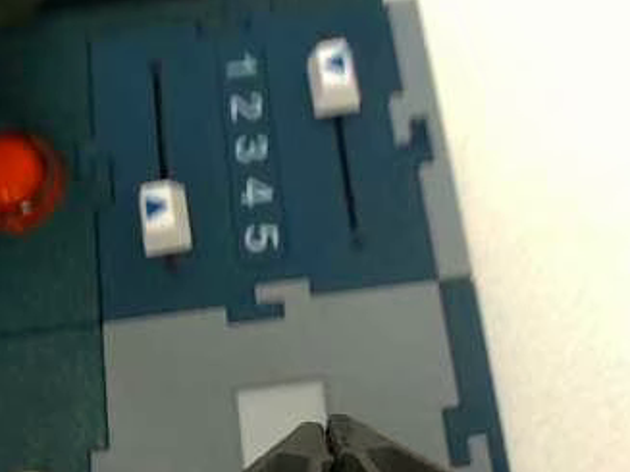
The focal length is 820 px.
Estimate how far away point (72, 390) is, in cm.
23.4
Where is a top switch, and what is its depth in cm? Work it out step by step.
Pixel: (334, 81)
Opposite edges: (326, 41), (338, 113)
Apparent size = √((338 - 326)² + (113 - 41)²) = 73 px
Physical size ≈ 2.1 cm
Distance = focal length · physical size / apparent size = 820 · 2.1 / 73 = 23.6 cm
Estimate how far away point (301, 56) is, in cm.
26.0
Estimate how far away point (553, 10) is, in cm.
35.9
